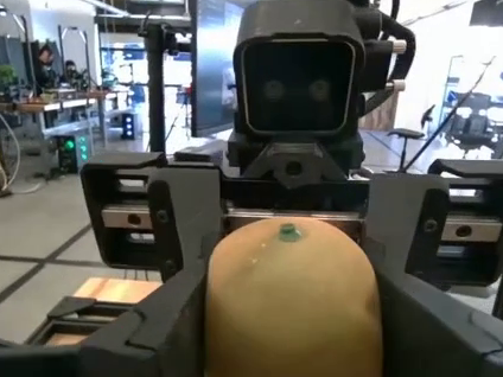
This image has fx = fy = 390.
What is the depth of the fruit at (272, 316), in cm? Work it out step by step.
Actual size ≈ 4.1 cm
Edges: (205, 316), (380, 316)
Size in pixels = 380 - 205 = 175 px
Depth = focal length × actual size / size in pixels = 390 × 4.1 / 175 = 9.1 cm
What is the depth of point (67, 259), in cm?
268.4
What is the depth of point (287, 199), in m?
0.165
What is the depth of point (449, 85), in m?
4.951
